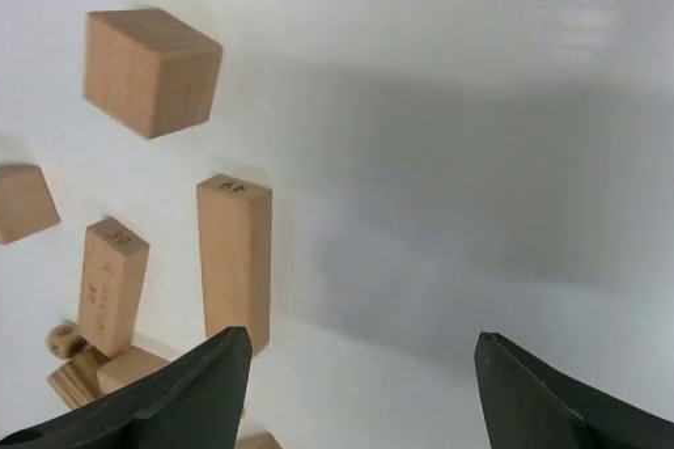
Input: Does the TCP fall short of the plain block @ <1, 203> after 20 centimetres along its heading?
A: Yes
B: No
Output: B: No
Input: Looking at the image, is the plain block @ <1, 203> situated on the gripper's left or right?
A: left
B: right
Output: A: left
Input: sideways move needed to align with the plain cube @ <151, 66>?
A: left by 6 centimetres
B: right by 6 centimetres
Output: A: left by 6 centimetres
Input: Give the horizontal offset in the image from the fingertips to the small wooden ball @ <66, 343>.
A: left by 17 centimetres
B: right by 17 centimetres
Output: A: left by 17 centimetres
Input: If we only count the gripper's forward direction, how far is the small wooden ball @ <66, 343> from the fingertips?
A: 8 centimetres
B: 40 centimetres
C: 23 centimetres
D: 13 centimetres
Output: A: 8 centimetres
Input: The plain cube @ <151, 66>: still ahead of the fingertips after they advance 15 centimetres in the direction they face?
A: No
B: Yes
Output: A: No
